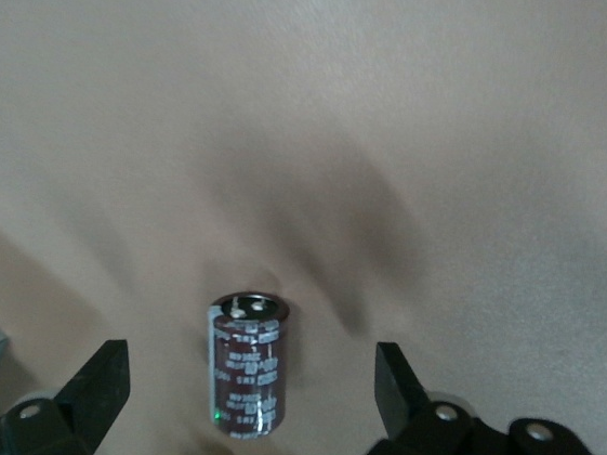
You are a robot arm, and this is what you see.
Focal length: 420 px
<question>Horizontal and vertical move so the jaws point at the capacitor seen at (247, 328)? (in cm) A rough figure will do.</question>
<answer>0 centimeters left and 2 centimeters up, then it's aligned.</answer>
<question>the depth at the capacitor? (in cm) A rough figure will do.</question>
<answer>The capacitor sits about 15 centimeters away.</answer>
